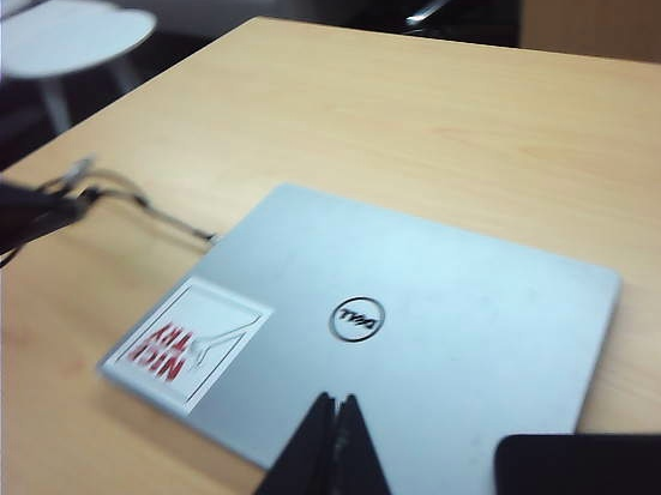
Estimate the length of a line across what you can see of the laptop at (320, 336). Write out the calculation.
Real span ≈ 32.1 cm
Opposite edges: (165, 295), (580, 406)
Apparent span = √((580 − 165)² + (406 − 295)²) = 430 px
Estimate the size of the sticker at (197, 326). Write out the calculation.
Real span ≈ 9.3 cm
Opposite edges: (144, 392), (227, 290)
Apparent span = √((227 − 144)² + (392 − 290)²) = 132 px
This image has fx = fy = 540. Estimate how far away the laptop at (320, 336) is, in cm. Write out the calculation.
Distance = focal length × real span / apparent span = 540 × 32.1 / 430 = 40.3 cm
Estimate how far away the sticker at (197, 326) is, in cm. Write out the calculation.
Distance = focal length × real span / apparent span = 540 × 9.3 / 132 = 38.0 cm
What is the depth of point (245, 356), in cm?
39.0
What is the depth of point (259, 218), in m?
0.503
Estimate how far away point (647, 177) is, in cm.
50.8
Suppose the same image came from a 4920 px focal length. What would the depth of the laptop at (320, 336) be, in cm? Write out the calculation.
Distance = focal length × real span / apparent span = 4920 × 32.1 / 430 = 367.3 cm
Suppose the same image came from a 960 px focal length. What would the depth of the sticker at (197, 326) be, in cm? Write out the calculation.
Distance = focal length × real span / apparent span = 960 × 9.3 / 132 = 67.6 cm
